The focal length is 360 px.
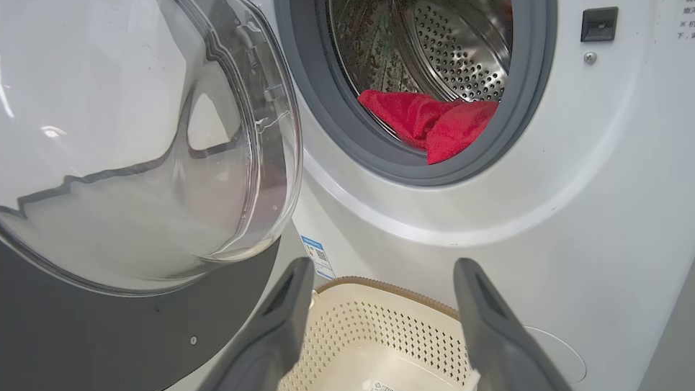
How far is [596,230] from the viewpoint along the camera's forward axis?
0.912 feet

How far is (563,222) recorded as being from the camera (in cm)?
29.6

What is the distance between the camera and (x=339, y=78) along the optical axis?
0.48 m

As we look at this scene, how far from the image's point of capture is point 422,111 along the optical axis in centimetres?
46.4

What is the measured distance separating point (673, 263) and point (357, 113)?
0.37m

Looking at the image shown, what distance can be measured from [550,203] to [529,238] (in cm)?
4.6

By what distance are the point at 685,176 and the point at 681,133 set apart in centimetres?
3.1

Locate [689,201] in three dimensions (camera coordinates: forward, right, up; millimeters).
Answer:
(220, 235, -4)

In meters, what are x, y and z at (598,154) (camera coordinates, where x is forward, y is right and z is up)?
(0.253, 0.190, 0.031)

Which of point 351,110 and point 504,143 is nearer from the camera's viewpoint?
point 504,143

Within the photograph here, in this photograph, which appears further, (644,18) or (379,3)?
(379,3)

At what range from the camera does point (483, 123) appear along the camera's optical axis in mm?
409

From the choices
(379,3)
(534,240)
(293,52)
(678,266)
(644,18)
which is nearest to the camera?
(644,18)

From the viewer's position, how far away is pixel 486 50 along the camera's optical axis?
23.35 inches

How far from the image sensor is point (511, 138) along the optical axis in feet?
1.02

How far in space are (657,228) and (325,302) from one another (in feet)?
1.41

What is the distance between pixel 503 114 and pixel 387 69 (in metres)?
0.32

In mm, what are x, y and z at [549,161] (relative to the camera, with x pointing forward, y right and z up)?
(293, 174, 29)

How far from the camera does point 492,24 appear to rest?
57.2cm

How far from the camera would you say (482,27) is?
1.913 feet

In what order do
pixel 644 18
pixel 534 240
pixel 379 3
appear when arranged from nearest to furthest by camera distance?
pixel 644 18, pixel 534 240, pixel 379 3

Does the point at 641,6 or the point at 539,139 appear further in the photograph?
the point at 539,139

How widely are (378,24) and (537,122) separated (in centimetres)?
37.3
